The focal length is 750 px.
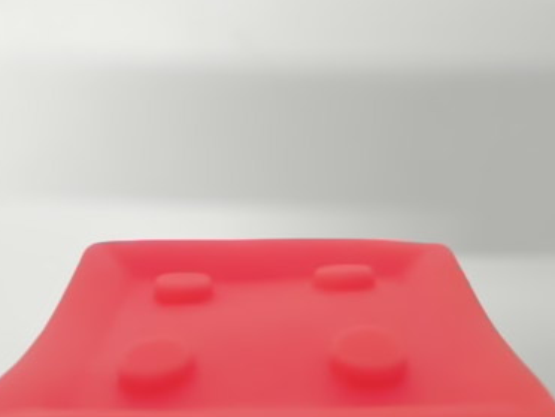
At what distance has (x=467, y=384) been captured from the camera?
0.073m

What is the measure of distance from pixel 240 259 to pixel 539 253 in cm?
17.5

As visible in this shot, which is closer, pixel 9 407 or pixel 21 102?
pixel 9 407

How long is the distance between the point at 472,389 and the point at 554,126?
7.28 inches

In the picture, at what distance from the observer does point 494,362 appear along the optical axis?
7.7cm

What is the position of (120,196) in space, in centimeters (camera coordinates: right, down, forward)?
(-5.1, -0.4, 24.7)

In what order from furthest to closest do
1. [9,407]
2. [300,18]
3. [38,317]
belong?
[38,317]
[300,18]
[9,407]

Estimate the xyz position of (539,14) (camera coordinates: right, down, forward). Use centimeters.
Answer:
(7.9, -5.8, 23.0)

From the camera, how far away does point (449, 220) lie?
0.247 meters

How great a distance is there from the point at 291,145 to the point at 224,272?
0.479ft

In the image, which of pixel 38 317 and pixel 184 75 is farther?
pixel 38 317

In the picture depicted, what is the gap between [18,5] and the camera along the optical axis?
233 mm

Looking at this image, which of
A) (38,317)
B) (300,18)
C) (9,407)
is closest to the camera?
(9,407)

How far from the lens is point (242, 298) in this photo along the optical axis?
93 millimetres

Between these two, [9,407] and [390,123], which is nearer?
[9,407]

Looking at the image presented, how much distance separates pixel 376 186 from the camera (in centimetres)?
24.5

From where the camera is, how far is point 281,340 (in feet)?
0.269

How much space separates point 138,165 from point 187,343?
0.169 m

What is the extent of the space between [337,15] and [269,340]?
16.7cm

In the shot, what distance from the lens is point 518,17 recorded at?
0.230 metres

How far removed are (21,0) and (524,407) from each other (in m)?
0.208

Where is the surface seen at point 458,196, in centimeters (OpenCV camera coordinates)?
(5.9, -0.4, 24.5)

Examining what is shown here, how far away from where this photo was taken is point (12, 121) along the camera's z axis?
9.52 inches
